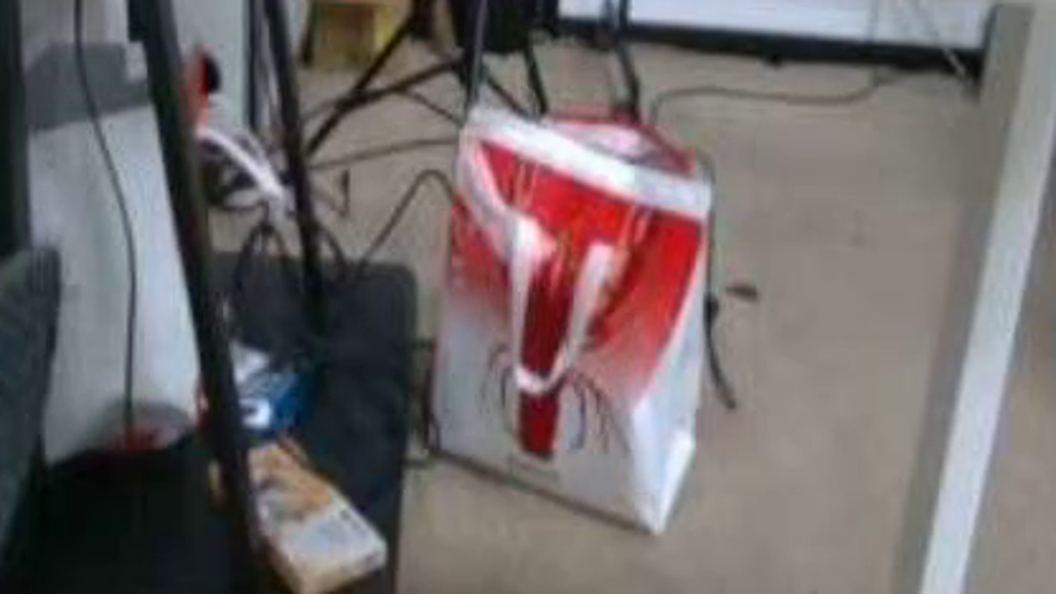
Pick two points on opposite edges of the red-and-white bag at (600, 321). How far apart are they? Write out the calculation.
Real span: about 29.3 cm
Edges: (443, 304), (703, 333)
Apparent span = sqrt((703 - 443)^2 + (333 - 304)^2) = 262 px
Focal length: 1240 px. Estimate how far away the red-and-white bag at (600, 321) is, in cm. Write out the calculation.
Distance = focal length * real span / apparent span = 1240 * 29.3 / 262 = 138.7 cm
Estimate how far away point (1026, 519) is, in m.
1.477
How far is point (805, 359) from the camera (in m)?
1.775
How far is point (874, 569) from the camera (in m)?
1.368
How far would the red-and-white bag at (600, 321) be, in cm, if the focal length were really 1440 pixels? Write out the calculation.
Distance = focal length * real span / apparent span = 1440 * 29.3 / 262 = 161.0 cm
